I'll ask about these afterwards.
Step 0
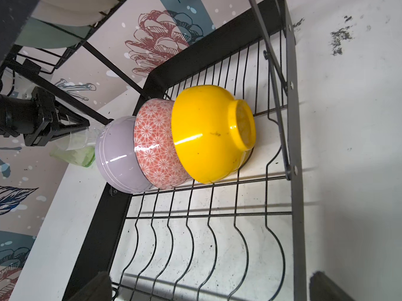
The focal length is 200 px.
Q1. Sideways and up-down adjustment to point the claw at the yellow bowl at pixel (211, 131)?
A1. 0.2 cm right / 2.9 cm up.

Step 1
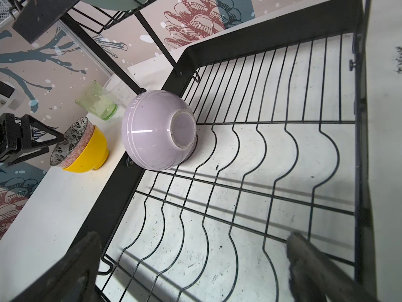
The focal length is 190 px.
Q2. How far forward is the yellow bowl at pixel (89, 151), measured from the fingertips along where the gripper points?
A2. Approximately 27.2 cm.

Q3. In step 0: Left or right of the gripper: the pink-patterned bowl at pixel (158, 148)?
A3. Left.

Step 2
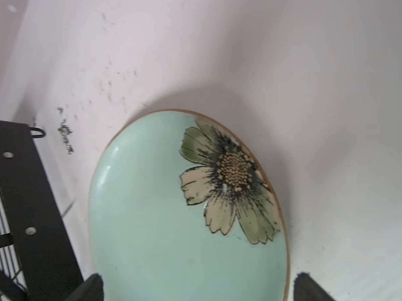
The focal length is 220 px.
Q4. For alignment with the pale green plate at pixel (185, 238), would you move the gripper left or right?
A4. Left.

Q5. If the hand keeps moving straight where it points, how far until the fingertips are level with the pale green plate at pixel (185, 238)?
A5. Approximately 7.9 cm.

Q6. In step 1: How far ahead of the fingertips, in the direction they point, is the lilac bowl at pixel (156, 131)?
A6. Approximately 14.9 cm.

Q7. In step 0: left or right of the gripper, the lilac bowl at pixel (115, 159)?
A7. Left.

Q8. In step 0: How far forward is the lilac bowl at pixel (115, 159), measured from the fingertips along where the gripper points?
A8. Approximately 18.1 cm.

